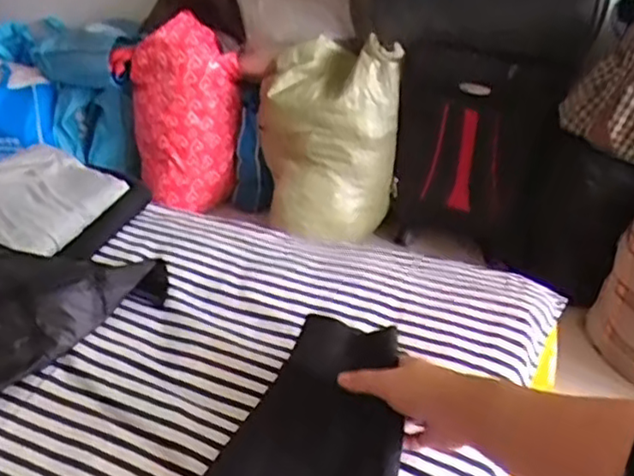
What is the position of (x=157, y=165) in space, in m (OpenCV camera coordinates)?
(-0.420, -0.190, 1.751)

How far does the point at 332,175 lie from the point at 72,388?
36.40 inches

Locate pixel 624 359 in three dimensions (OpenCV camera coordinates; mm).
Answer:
(658, 260, 1429)

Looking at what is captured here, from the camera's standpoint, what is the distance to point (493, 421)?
20.32 inches

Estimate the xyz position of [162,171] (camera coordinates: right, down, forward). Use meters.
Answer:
(-0.405, -0.174, 1.748)

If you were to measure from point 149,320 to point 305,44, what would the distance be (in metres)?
0.905

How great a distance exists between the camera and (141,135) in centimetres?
174.8

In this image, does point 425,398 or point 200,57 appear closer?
point 425,398

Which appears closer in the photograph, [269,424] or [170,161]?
[269,424]

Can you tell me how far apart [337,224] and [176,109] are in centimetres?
48.9

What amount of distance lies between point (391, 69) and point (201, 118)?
19.55 inches

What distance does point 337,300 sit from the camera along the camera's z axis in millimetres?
853

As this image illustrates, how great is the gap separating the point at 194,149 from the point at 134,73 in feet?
0.766

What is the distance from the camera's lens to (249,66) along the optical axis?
5.429 feet

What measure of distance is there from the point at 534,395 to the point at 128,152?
151.3cm

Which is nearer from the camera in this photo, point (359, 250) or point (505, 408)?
point (505, 408)

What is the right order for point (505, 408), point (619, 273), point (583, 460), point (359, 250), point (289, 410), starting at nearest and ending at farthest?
point (583, 460) → point (505, 408) → point (289, 410) → point (359, 250) → point (619, 273)

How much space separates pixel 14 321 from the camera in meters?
0.754

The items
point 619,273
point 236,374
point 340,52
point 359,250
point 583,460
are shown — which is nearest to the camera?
point 583,460

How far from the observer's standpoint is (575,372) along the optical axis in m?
1.535

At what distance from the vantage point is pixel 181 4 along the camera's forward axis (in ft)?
5.576

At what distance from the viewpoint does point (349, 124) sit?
1503 millimetres

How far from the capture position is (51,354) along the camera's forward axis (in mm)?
751
